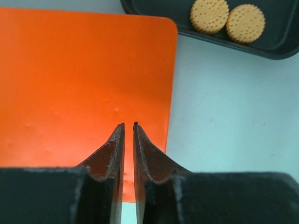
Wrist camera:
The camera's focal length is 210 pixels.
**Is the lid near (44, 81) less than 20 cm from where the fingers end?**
Yes.

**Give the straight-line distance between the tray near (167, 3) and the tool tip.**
20.2 cm.

